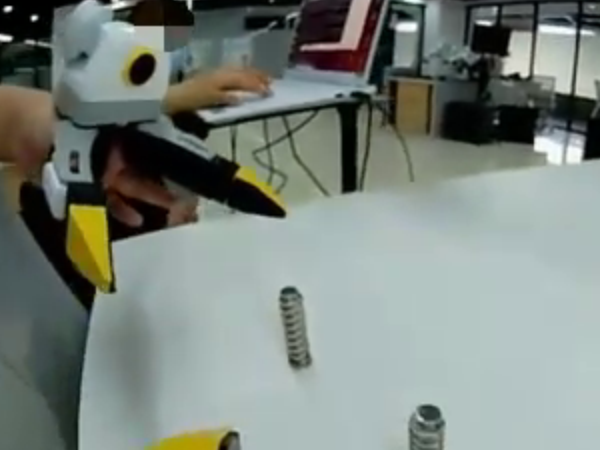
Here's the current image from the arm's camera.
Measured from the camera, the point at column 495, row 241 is 44.8 centimeters away.
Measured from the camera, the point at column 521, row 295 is 33.3 centimeters away.
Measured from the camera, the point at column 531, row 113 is 441.1 centimeters away.
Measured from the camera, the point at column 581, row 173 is 72.0 centimeters away.
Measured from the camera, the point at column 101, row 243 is 20.0 centimeters away.
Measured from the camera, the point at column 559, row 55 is 449.2 centimeters away.
